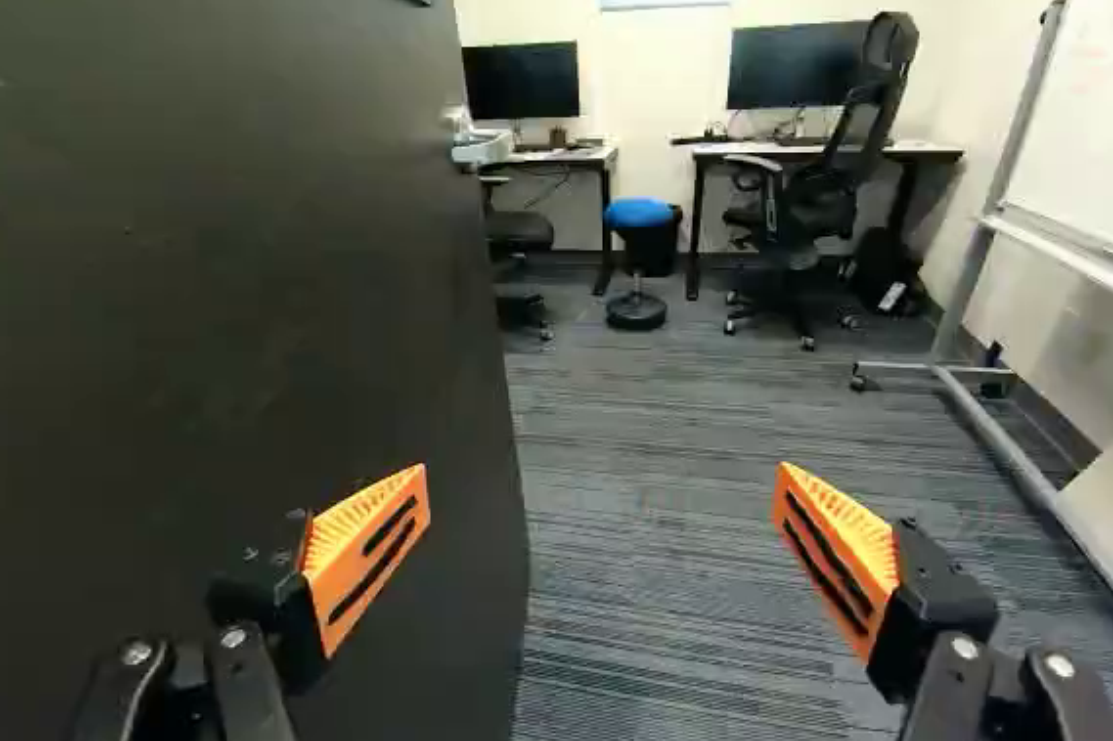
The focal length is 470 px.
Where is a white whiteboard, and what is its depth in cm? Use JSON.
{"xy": [1108, 157], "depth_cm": 106.1}
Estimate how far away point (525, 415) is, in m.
1.81
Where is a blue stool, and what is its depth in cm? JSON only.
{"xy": [646, 223], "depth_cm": 209.2}
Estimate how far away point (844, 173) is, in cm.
189.6
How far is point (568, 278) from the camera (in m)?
3.17
